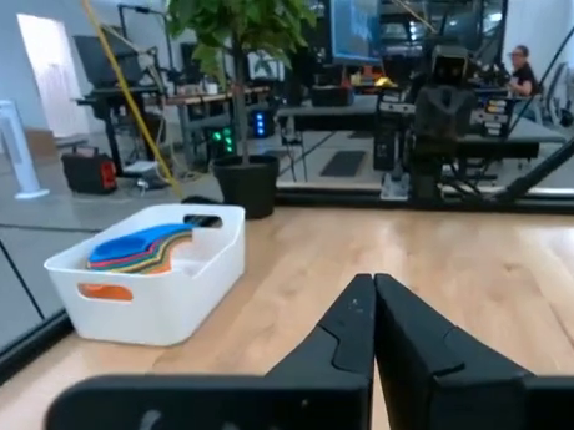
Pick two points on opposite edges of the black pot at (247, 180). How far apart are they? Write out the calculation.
Physical size ≈ 9.5 cm
Edge pixels: (220, 186), (275, 186)
Size in pixels = 275 - 220 = 55 px
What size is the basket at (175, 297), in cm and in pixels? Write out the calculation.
Physical size ≈ 19.8 cm
Edge pixels: (71, 320), (243, 235)
Size in pixels = √((243 - 71)² + (320 - 235)²) = 192 px
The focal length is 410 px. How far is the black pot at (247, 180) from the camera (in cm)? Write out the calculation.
Distance from the camera = focal length · physical size / size in pixels = 410 · 9.5 / 55 = 70.8 cm
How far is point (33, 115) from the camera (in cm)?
501.2
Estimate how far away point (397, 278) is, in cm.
51.0
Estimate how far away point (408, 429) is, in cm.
7.3
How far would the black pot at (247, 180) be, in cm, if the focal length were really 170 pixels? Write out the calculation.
Distance from the camera = focal length · physical size / size in pixels = 170 · 9.5 / 55 = 29.4 cm
